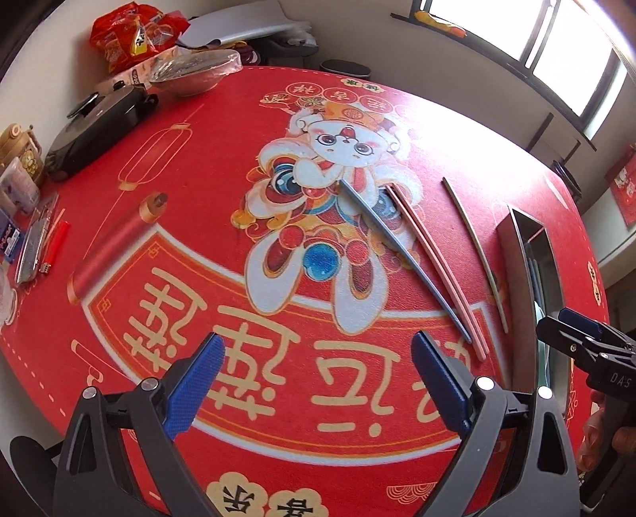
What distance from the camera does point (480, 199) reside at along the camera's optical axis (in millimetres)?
299

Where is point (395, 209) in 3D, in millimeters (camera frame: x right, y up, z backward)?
(91, 62, -263)

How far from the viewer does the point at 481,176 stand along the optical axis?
1.081 ft

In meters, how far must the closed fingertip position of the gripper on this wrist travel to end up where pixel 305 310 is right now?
0.072

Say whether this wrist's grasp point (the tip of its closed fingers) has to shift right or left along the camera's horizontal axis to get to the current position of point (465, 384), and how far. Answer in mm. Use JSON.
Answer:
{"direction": "right", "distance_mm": 54}

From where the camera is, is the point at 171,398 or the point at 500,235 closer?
the point at 171,398

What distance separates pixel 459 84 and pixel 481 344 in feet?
4.268

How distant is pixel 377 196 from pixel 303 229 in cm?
9.9

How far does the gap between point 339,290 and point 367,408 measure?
0.342 ft

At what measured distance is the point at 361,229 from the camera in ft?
0.805

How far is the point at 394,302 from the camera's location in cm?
21.3

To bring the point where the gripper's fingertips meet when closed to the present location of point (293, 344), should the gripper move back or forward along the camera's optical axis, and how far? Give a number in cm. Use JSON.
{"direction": "forward", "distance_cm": 5.7}

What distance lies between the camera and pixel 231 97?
0.362 m

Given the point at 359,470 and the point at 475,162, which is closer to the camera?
the point at 359,470

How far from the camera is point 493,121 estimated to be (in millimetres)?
924

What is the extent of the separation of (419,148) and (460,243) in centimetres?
17.9

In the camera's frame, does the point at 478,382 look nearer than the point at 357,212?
Yes

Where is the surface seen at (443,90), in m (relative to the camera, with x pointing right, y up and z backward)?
(0.652, 0.893, -0.893)

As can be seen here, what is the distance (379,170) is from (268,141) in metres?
0.154

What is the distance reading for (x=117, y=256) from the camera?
0.661ft

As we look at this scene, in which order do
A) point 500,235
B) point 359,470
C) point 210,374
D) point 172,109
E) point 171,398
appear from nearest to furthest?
point 171,398 < point 210,374 < point 359,470 < point 500,235 < point 172,109

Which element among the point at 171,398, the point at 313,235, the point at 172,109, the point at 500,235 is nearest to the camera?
the point at 171,398

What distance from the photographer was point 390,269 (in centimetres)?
22.8

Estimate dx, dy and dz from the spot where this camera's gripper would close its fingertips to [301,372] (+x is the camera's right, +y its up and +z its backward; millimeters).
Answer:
(-11, -49, -47)

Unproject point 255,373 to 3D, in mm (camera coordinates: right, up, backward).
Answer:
(-47, -85, -174)

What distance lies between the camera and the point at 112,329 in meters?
0.168

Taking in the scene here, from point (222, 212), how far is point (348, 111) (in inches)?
11.30
